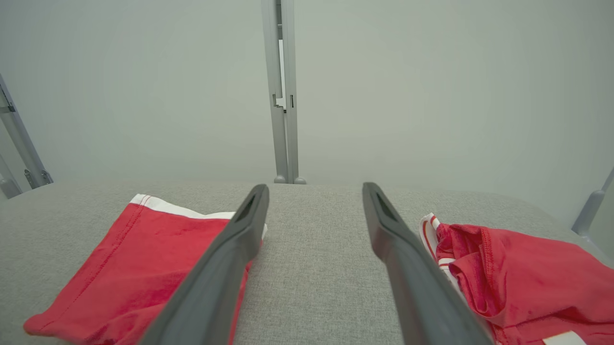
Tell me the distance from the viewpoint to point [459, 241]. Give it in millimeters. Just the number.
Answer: 264
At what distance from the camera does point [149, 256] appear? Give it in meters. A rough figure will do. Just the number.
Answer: 0.24
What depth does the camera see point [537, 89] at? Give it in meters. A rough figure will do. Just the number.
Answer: 0.60
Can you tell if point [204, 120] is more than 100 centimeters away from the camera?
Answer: nope
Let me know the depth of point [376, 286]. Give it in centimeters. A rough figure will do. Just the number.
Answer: 25
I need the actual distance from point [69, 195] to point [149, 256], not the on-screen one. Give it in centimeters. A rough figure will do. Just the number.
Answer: 38
